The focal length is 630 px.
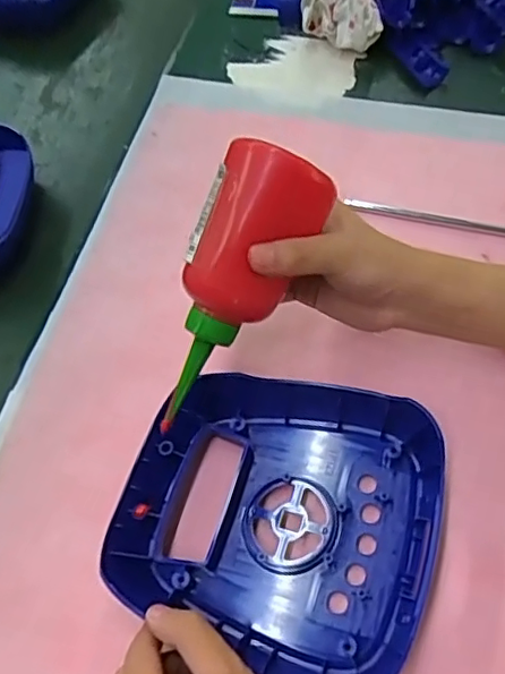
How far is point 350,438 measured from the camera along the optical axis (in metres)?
0.412

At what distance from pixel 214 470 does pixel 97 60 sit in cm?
41.5

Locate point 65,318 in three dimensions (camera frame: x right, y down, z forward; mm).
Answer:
(-133, -14, 480)

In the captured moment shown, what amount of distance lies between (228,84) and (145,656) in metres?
0.473

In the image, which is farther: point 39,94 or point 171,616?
point 39,94

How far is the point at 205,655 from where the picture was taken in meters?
0.314

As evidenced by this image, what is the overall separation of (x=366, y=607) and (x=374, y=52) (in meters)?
0.484

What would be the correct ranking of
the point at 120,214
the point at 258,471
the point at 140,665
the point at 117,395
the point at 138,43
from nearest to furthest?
1. the point at 140,665
2. the point at 258,471
3. the point at 117,395
4. the point at 120,214
5. the point at 138,43

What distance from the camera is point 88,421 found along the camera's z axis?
0.441 metres

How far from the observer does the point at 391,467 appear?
0.395 meters

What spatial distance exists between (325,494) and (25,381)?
0.725 ft

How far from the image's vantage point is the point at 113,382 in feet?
1.483

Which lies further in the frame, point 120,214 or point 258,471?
point 120,214

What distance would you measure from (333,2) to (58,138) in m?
0.278

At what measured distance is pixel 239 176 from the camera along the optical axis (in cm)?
34.1

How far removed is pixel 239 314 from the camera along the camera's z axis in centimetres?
36.1

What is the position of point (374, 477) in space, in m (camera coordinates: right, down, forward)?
(0.078, 0.089, 0.394)

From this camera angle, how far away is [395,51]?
1.916 ft

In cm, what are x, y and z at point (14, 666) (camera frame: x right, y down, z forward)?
(-13.1, 18.4, 37.6)

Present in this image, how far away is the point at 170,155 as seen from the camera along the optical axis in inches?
22.09

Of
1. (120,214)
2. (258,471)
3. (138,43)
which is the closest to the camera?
(258,471)

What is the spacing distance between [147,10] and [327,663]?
624mm

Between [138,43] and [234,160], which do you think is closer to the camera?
[234,160]
